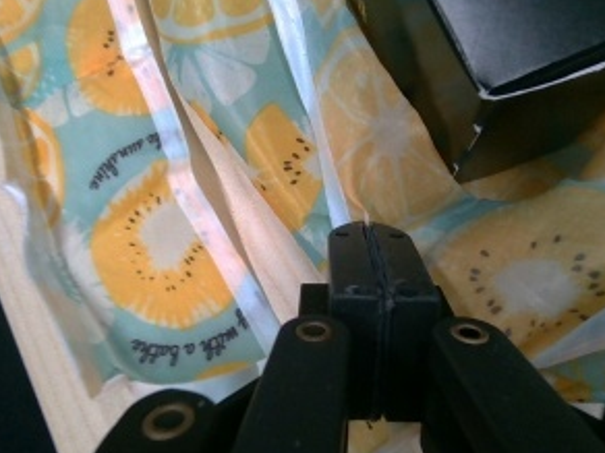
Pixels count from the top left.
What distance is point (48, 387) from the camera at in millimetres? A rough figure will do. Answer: about 125 mm
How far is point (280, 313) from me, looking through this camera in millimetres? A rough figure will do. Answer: about 120 mm
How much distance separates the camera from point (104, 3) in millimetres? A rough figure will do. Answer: about 139 mm
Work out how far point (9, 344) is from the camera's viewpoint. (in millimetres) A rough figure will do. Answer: about 189 mm
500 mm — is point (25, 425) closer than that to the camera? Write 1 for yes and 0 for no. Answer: 1
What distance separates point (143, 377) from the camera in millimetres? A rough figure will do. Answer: about 121 mm
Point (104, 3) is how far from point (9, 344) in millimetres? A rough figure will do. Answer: about 141 mm
